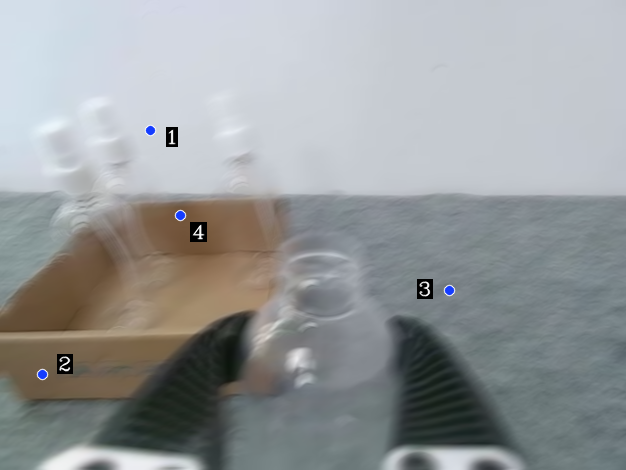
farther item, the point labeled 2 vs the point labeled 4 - The point labeled 4.
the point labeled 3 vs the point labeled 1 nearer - The point labeled 3.
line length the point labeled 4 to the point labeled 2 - 16 cm.
